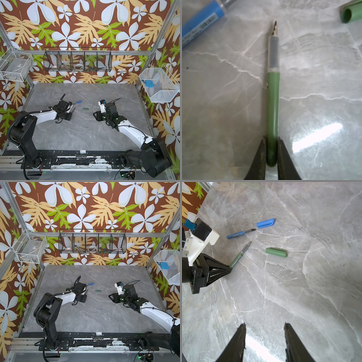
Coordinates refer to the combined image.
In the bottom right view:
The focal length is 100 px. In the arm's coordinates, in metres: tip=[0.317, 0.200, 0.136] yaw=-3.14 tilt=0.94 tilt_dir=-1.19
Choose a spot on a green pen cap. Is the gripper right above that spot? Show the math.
Green pen cap: pixel (276, 252)
Where the gripper would land: (292, 322)
Offset right in the picture ≈ -0.023 m
Offset up in the picture ≈ 0.149 m
Picture right, in the arm's axes = (cos(yaw), sin(yaw)) = (cos(-3.14), sin(-3.14)) = (-1.000, -0.002)
Picture up, in the arm's axes = (-sin(yaw), cos(yaw)) = (0.002, -1.000)
Move = offset right × picture right + offset up × picture up = -0.023 × (-1.000, -0.002) + 0.149 × (0.002, -1.000) = (0.023, -0.149) m
Target = tip + move = (0.317, 0.200) + (0.023, -0.149) = (0.340, 0.051) m
Length of the move = √(0.023² + (-0.149)²) = 0.151 m
Lined up (within 0.02 m)? 0.151 ≥ 0.02, so no
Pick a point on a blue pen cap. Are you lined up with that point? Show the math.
Blue pen cap: pixel (266, 223)
Where the gripper would land: (292, 322)
Offset right in the picture ≈ -0.050 m
Offset up in the picture ≈ 0.246 m
Picture right, in the arm's axes = (cos(yaw), sin(yaw)) = (cos(-3.14), sin(-3.14)) = (-1.000, -0.002)
Picture up, in the arm's axes = (-sin(yaw), cos(yaw)) = (0.002, -1.000)
Move = offset right × picture right + offset up × picture up = -0.050 × (-1.000, -0.002) + 0.246 × (0.002, -1.000) = (0.050, -0.246) m
Target = tip + move = (0.317, 0.200) + (0.050, -0.246) = (0.367, -0.046) m
Length of the move = √(0.050² + (-0.246)²) = 0.251 m
Lined up (within 0.02 m)? 0.251 ≥ 0.02, so no
